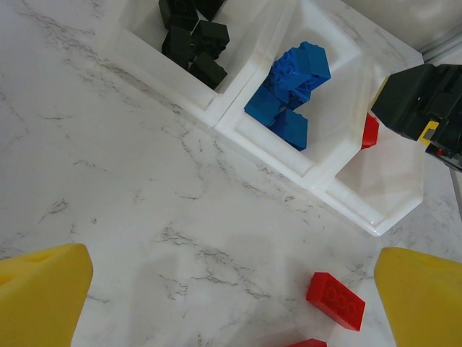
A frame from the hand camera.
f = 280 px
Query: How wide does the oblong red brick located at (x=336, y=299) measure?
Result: I'd say 0.035 metres.
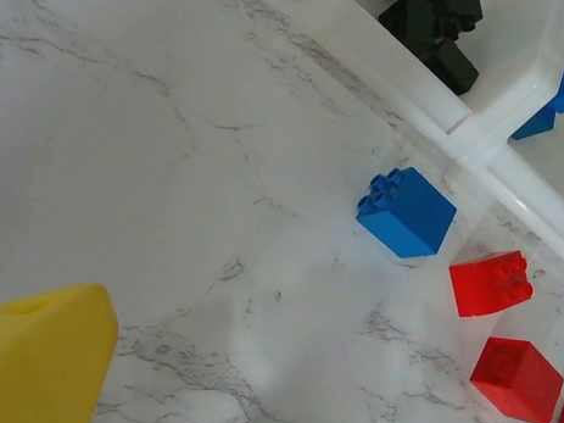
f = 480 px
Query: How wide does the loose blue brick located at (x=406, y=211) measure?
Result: I'd say 0.052 metres.
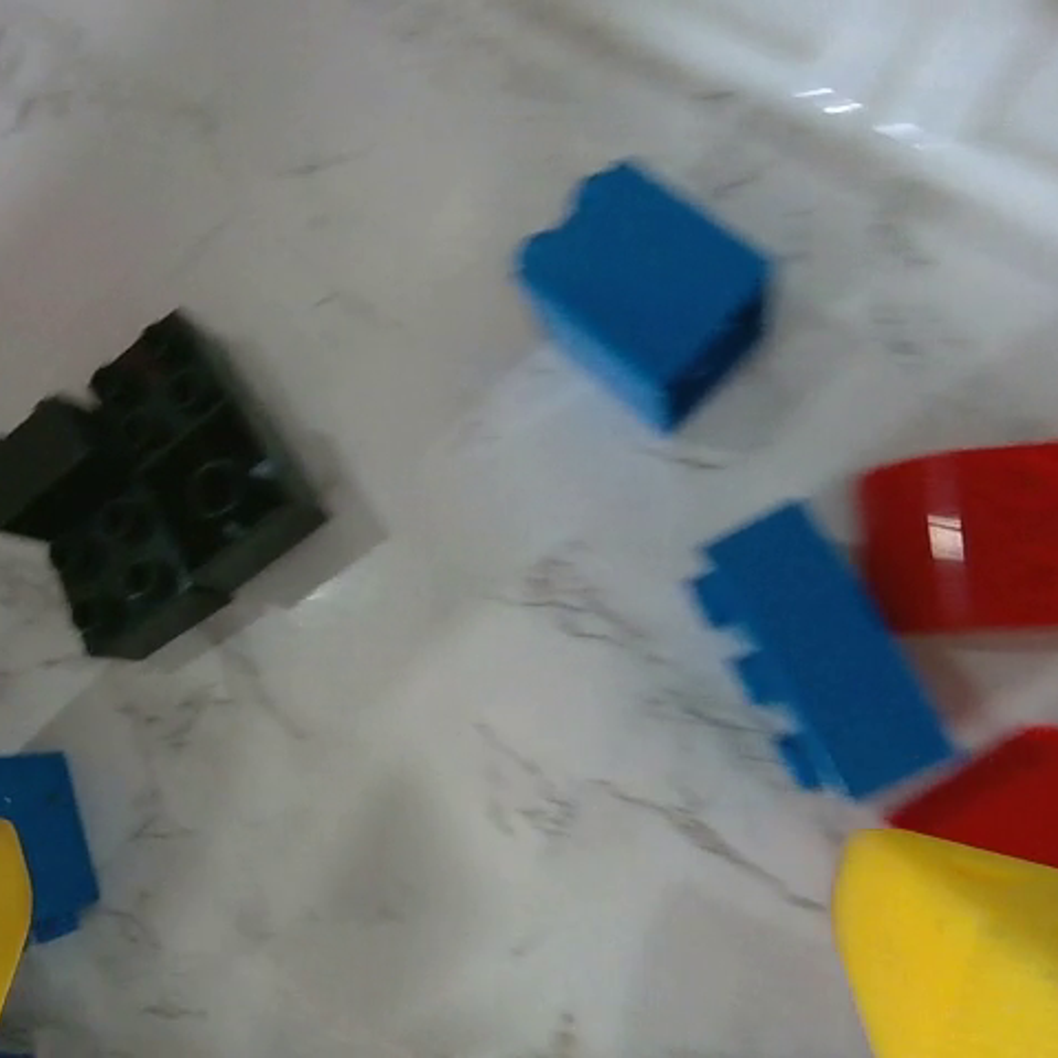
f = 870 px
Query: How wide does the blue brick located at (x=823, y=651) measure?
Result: I'd say 0.023 metres.
